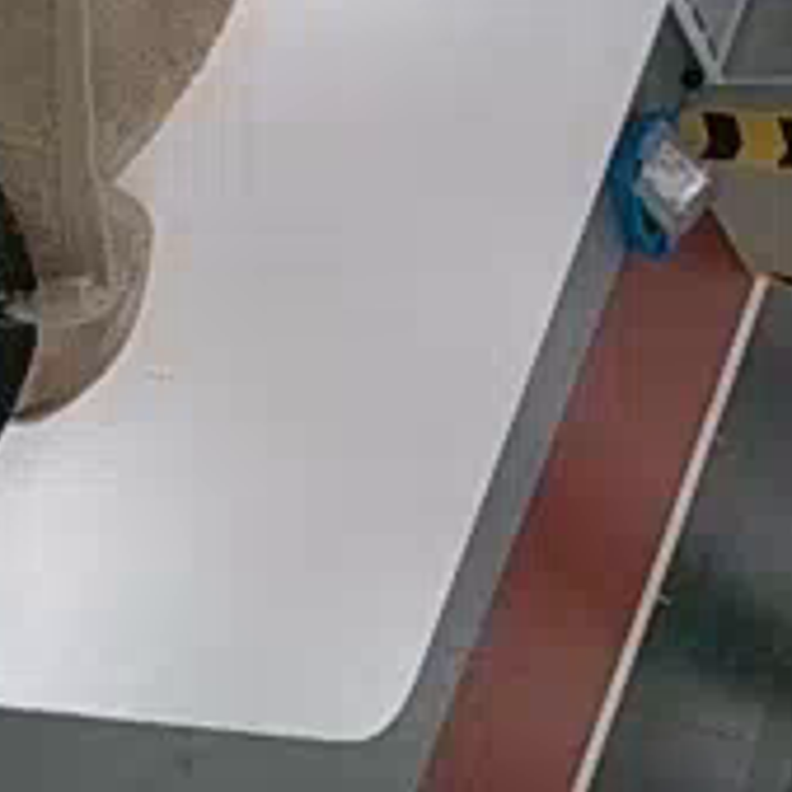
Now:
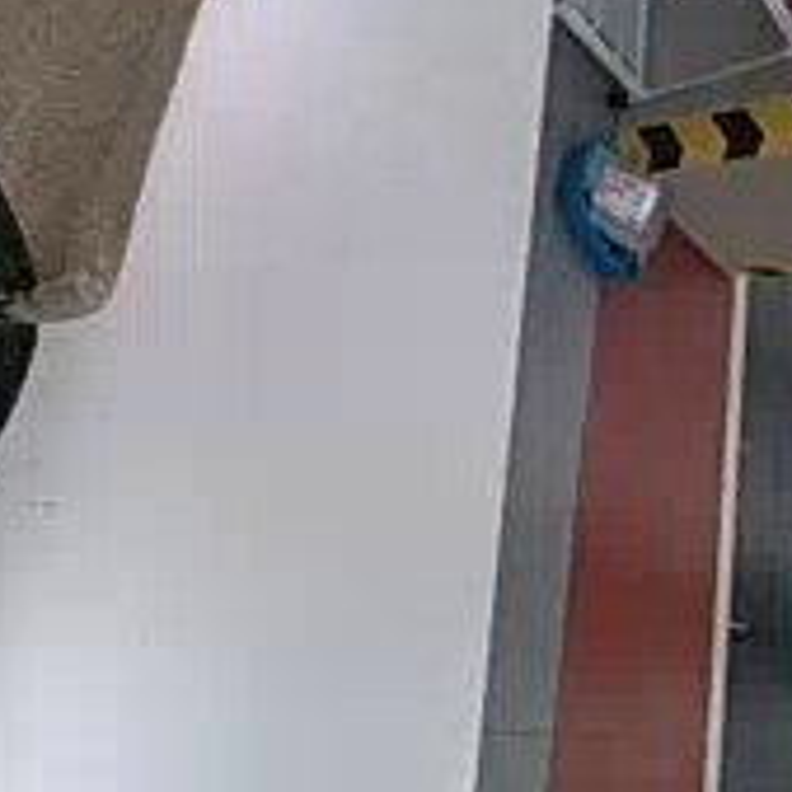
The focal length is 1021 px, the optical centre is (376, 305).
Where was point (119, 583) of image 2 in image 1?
[194, 448]
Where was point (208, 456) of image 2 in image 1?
[282, 364]
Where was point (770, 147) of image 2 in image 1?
out of view
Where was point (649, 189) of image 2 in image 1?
[697, 174]
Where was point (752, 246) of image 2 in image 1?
[781, 254]
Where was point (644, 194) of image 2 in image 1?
[692, 178]
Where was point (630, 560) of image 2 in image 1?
[583, 515]
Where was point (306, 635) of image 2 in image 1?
[320, 522]
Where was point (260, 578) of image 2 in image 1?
[296, 469]
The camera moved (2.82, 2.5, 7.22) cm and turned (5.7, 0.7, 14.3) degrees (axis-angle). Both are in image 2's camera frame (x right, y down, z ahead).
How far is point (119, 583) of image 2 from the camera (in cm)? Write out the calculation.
In image 1: (194, 448)
Lens distortion: small
Without the rotation = (194, 448) rotated by (-5.7, -0.7, -14.3) degrees = (232, 596)
Parallax in x = 232 - 119 = 113 px
Pixels from centre = 232 - 376 = -144 px
Depth = (focal length * move right - pixels from centre * move ahead) / parallax = (1021 * 2.82 - (-144) * 7.22) / 113 = (2879.22 - (-1039.68)) / 113 = 3918.9 / 113 = 34.7 cm
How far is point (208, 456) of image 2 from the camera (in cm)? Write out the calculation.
In image 1: (282, 364)
Lens distortion: small
Without the rotation = (282, 364) rotated by (-5.7, -0.7, -14.3) degrees = (299, 489)
Parallax in x = 299 - 208 = 91 px
Pixels from centre = 299 - 376 = -77 px
Depth = (focal length * move right - pixels from centre * move ahead) / parallax = (1021 * 2.82 - (-77) * 7.22) / 91 = (2879.22 - (-555.94)) / 91 = 3435.16 / 91 = 37.7 cm
